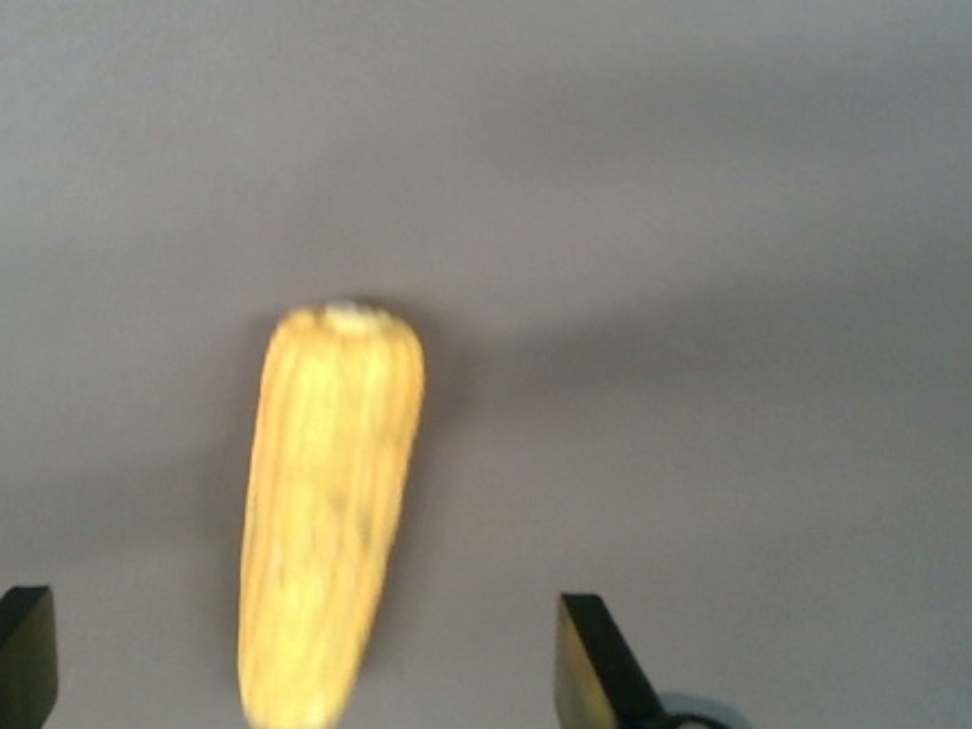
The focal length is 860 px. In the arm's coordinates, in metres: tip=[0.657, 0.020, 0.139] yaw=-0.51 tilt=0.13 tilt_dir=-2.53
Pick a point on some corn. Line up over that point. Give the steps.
Corn: at (343, 376)
Where the gripper would land: (349, 425)
Gap right in the picture ≈ -0.002 m
Gap up in the picture ≈ 0.015 m
Picture right, in the arm's axes = (cos(yaw), sin(yaw)) = (cos(-0.51), sin(-0.51)) = (0.873, -0.488)
Picture up, in the arm's axes = (-sin(yaw), cos(yaw)) = (0.488, 0.873)
Move = gap right × picture right + gap up × picture up = -0.002 × (0.873, -0.488) + 0.015 × (0.488, 0.873) = (0.006, 0.014) m
Target = tip + move = (0.657, 0.020) + (0.006, 0.014) = (0.663, 0.034) m
Length of the move = √(0.006² + 0.014²) = 0.015 m
Lined up before the move (within 0.02 m)? 0.015 < 0.02, so yes
